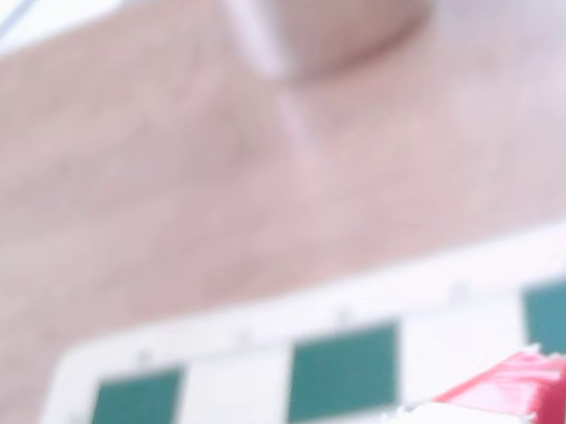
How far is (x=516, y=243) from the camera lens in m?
0.32

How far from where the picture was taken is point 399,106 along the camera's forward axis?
40.3 centimetres

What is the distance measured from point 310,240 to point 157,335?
0.06m

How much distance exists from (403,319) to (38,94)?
0.30 m

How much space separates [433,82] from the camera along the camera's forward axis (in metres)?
0.41

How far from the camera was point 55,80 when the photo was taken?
546 mm

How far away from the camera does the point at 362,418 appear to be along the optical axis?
291 mm

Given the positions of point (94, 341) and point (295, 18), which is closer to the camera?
point (94, 341)

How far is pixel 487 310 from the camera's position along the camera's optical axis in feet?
1.00

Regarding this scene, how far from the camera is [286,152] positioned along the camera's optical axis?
1.340 ft

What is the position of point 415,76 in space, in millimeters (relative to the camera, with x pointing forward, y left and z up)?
(416, -53, 55)

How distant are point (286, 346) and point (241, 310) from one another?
0.03 meters

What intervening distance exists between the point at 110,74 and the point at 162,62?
32mm

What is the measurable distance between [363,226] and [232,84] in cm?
13.8

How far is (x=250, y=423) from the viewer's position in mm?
305

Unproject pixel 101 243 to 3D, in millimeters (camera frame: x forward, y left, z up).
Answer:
(408, 74, -13)

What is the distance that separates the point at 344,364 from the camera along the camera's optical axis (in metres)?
0.31

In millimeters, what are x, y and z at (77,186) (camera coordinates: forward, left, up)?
(451, 93, 10)

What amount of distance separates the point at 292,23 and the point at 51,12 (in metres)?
0.26
